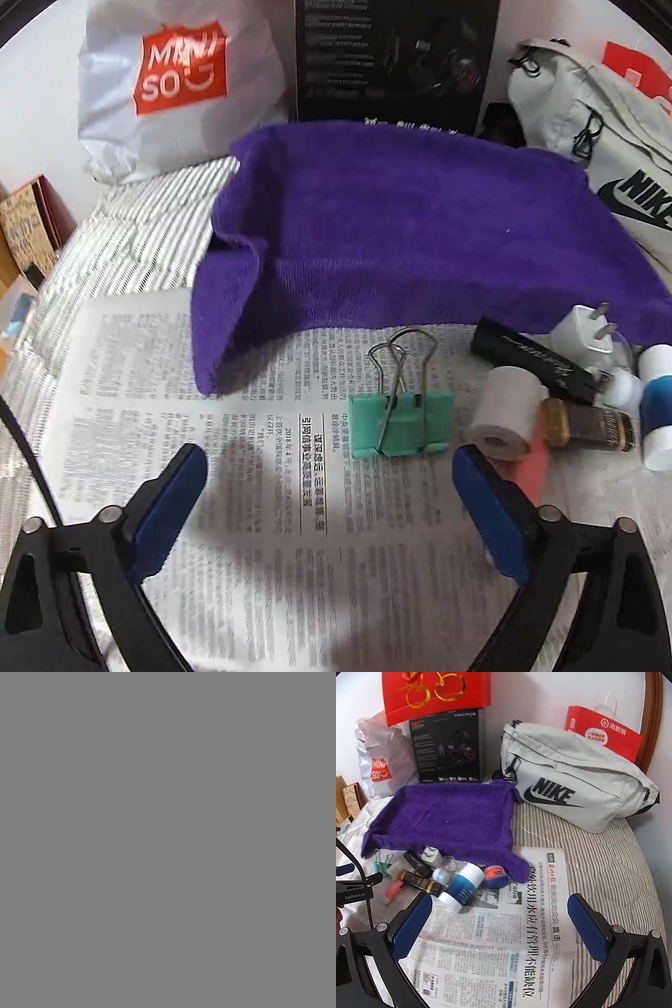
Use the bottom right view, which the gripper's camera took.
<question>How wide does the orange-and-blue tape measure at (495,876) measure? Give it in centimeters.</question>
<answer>About 4 cm</answer>
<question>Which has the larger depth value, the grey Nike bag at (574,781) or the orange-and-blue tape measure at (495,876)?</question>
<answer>The grey Nike bag</answer>
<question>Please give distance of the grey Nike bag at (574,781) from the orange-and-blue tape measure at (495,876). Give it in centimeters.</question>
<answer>About 25 cm</answer>
